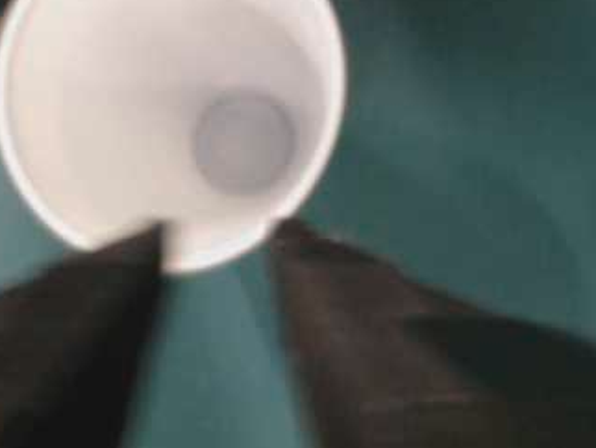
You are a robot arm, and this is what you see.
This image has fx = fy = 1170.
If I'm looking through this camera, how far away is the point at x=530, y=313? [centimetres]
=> 29.8 cm.
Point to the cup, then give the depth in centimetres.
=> x=169, y=84, 30.8 cm
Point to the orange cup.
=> I can't answer that: there isn't an orange cup in the photo.
